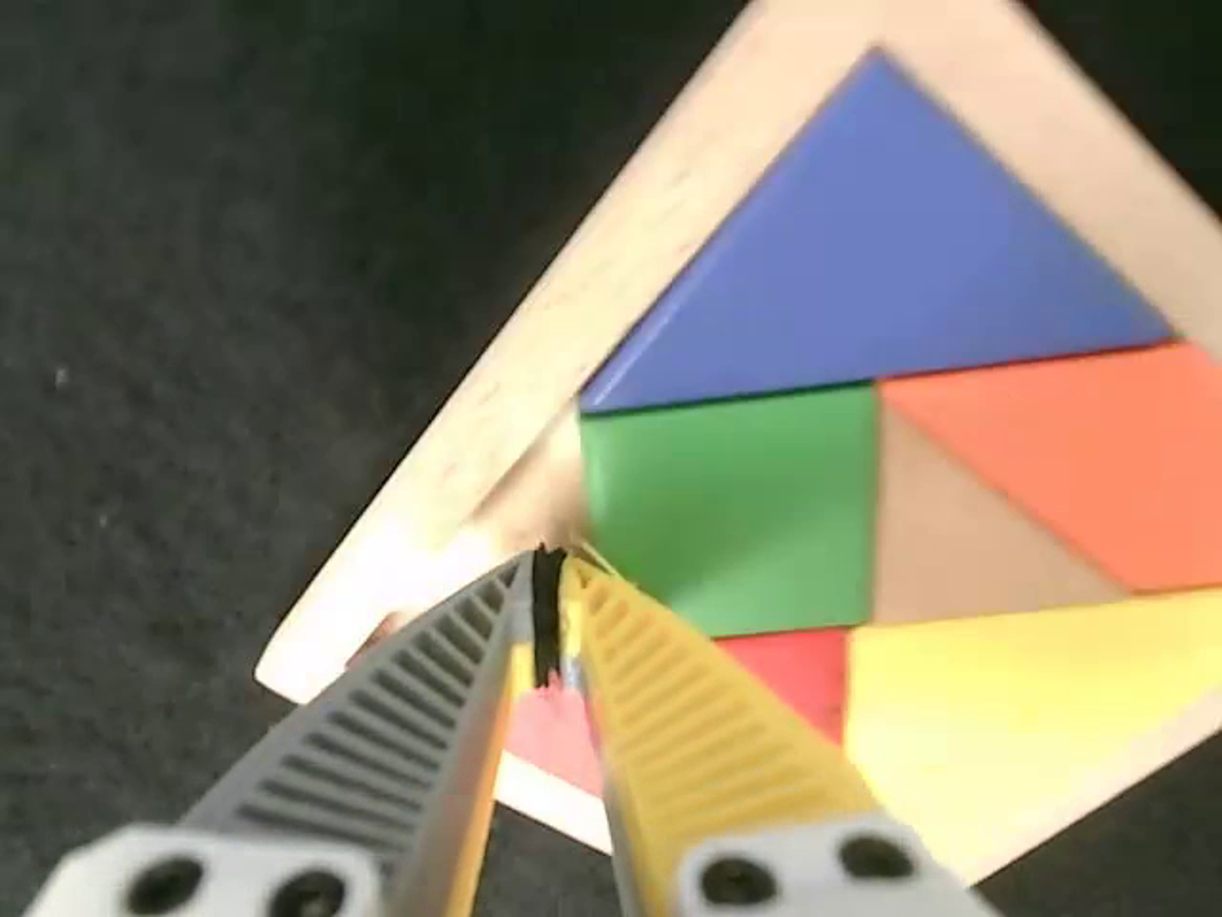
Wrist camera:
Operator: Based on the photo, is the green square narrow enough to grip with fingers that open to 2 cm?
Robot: No.
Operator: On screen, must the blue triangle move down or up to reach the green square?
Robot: Down.
